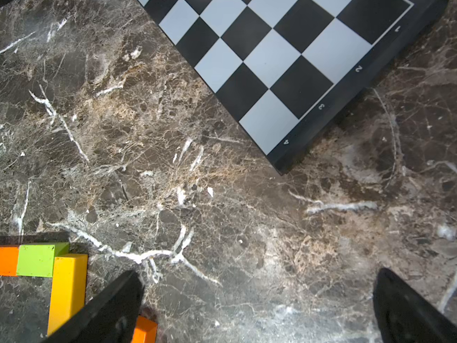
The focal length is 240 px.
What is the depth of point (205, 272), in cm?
19.8
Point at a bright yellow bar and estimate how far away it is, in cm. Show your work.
Location: (70, 268)
Endpoints: (51, 293), (85, 296)
Size in pixels = √((85 - 51)² + (296 - 293)²) = 34 px
Real size ≈ 3.4 cm
Depth = focal length × real size / size in pixels = 240 × 3.4 / 34 = 24.0 cm
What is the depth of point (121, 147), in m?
0.253
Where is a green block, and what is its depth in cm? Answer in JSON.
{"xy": [37, 256], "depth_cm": 25.0}
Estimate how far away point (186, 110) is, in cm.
23.2
